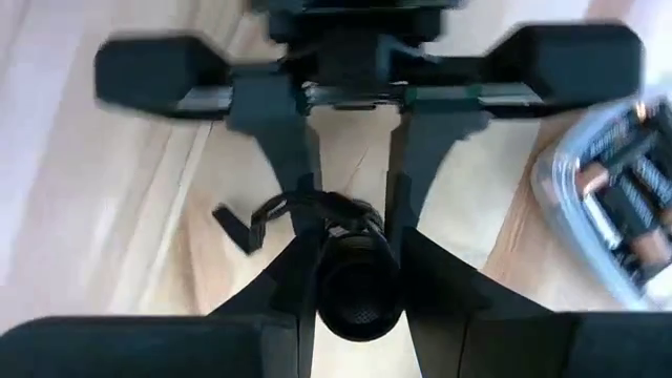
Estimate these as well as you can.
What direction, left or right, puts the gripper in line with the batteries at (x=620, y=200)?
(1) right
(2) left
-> 1
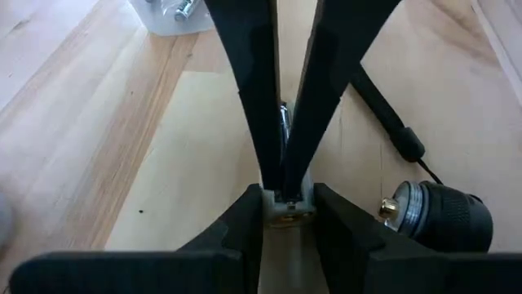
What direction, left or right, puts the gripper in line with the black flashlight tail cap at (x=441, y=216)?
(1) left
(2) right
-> 2
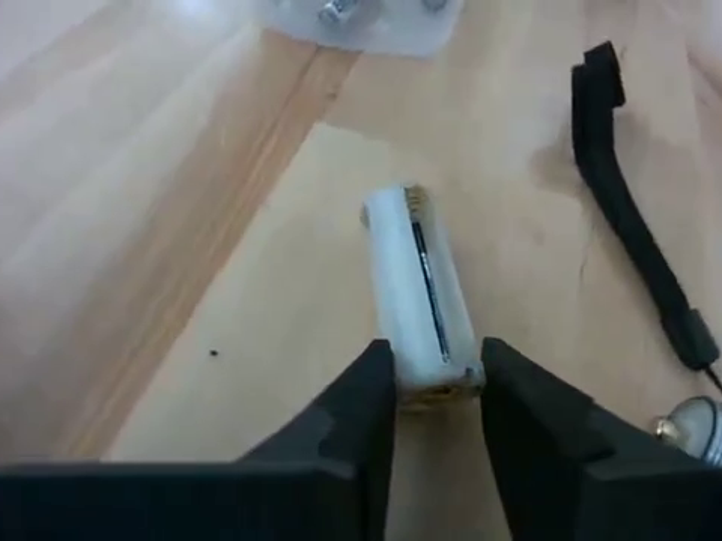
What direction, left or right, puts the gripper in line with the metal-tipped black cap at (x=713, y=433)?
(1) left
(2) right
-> 2
